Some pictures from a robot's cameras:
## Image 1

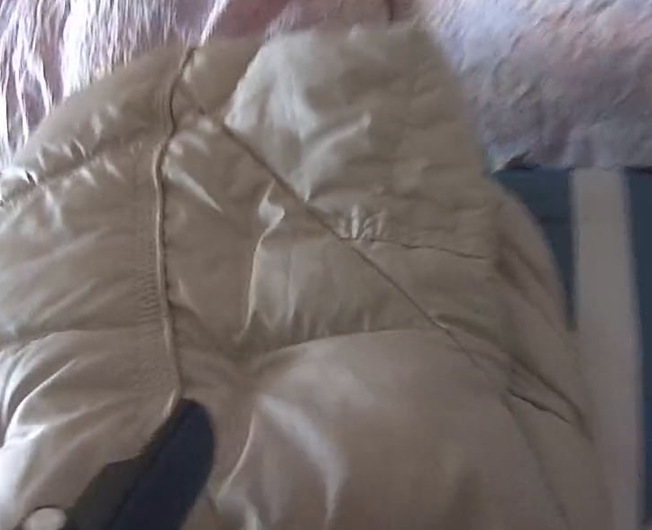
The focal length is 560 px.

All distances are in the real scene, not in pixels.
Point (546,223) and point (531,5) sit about 11.5 cm from each other.
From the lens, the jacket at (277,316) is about 16.3 cm away.
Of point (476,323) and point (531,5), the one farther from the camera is point (531,5).
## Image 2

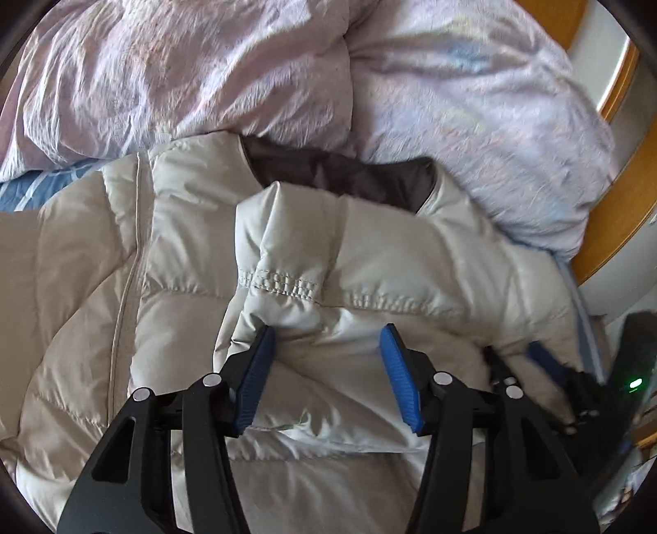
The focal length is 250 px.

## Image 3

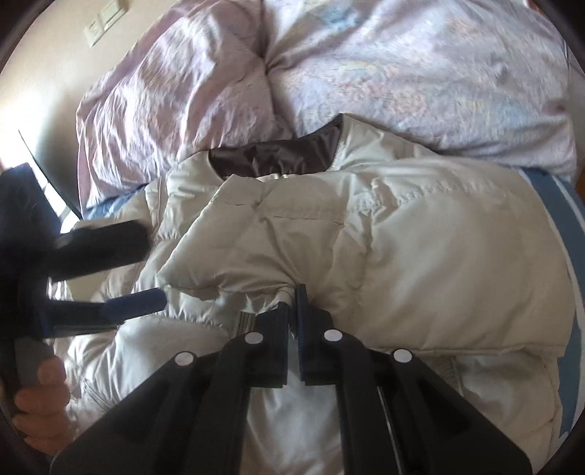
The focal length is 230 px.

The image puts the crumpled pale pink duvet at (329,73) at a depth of 23.3 cm.
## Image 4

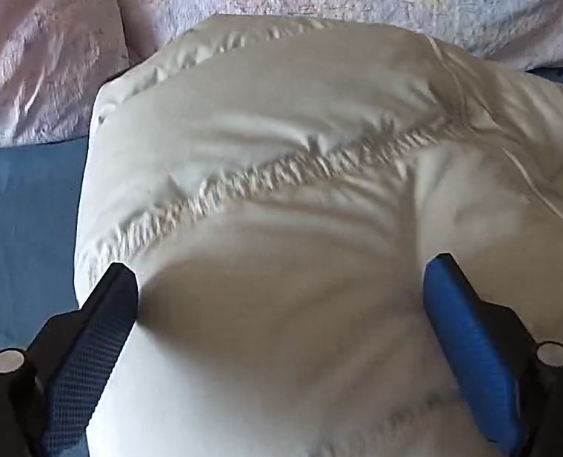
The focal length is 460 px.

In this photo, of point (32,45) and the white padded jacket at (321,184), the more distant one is point (32,45).
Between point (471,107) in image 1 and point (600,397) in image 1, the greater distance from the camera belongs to point (471,107) in image 1.
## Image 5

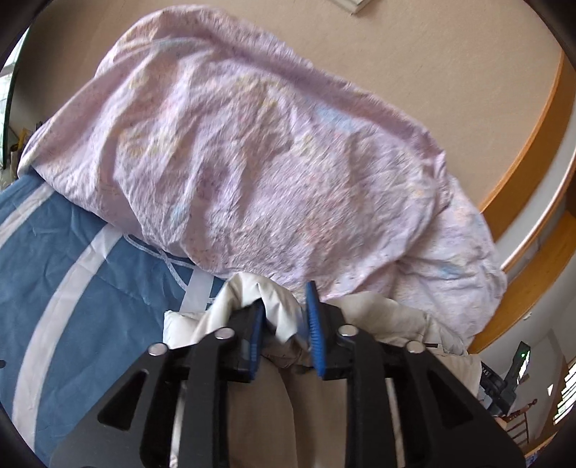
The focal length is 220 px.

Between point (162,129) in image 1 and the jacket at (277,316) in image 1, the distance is 9.7 cm.
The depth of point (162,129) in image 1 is 21.0 cm.
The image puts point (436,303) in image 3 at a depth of 10.9 cm.
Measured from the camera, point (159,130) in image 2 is 16.6 cm away.
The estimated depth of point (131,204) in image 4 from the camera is 14.7 cm.
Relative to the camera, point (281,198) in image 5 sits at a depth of 22.2 cm.
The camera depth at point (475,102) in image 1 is 29.3 cm.
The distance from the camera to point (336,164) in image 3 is 25.0 cm.
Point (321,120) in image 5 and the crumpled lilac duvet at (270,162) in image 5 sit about 8.3 cm from each other.
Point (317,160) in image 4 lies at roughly 14.7 cm from the camera.
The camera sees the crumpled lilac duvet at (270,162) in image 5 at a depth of 22.0 cm.
